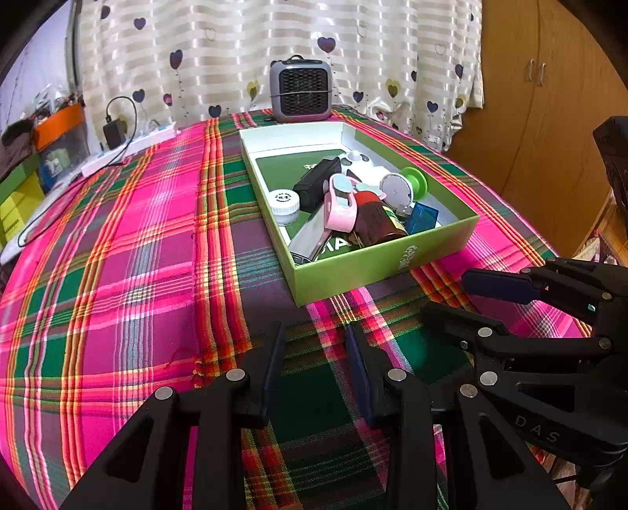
1. I'd like the distance from the camera to the surface at 378,99. Use a full sentence.
The surface at 378,99 sits 718 mm from the camera.
2. Is the surface at 284,87 nearer the camera than the surface at 127,278, or is it the reverse? Use a full sentence.
Checking the surface at 284,87 against the surface at 127,278, the one with less depth is the surface at 127,278.
3. please estimate depth for the surface at 487,95
Use a full sentence.
From the viewpoint of this photo, the surface at 487,95 is 579 mm away.
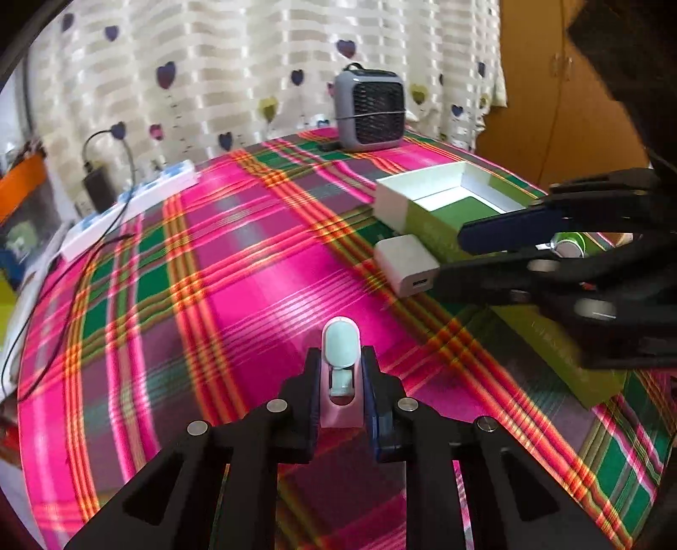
4. I'd like the distance from the camera to the surface at 236,408. Use a full sentence.
The surface at 236,408 sits 121 mm from the camera.
5. Is the surface at 296,495 nearer the camera than the surface at 309,434, or is it the reverse? Use a full sentence.
Checking the surface at 296,495 against the surface at 309,434, the one with less depth is the surface at 309,434.
6. please estimate depth for the surface at 212,149
Use a full sentence.
From the viewpoint of this photo, the surface at 212,149 is 471 mm away.
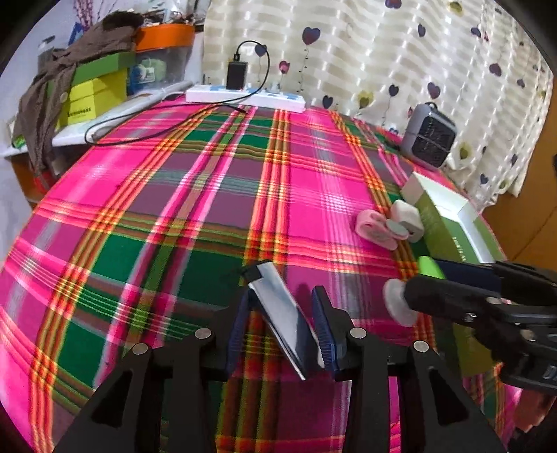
7. I'd like the distance from the camera to the surface at 374,275. Use a full sentence.
The surface at 374,275 sits 158 mm from the camera.
8. Is the surface at 200,126 nearer the camera than the surface at 433,309, or is it the reverse? Use a full sentence.
Checking the surface at 200,126 against the surface at 433,309, the one with less depth is the surface at 433,309.
9. please estimate depth for the surface at 261,133
Use a full sentence.
From the viewpoint of this photo, the surface at 261,133 is 281 mm away.
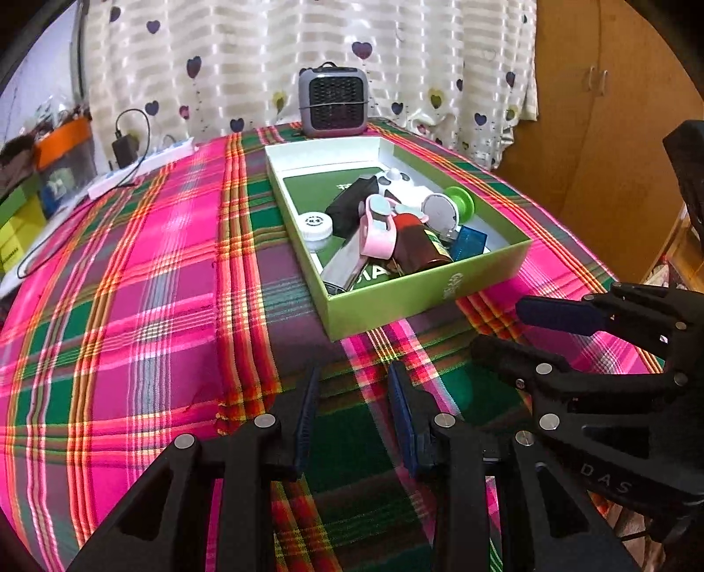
10. I'd like the distance from the camera to the surface at 213,168. Use a full sentence.
The surface at 213,168 sits 326 mm from the camera.
11. Is the surface at 406,127 nearer the camera than the surface at 224,206, or is it the reverse? Use a full sentence.
Checking the surface at 406,127 against the surface at 224,206, the one with less depth is the surface at 224,206.
12. please estimate depth for the surface at 410,330
Use a full sentence.
From the viewpoint of this photo, the surface at 410,330 is 147 mm away.
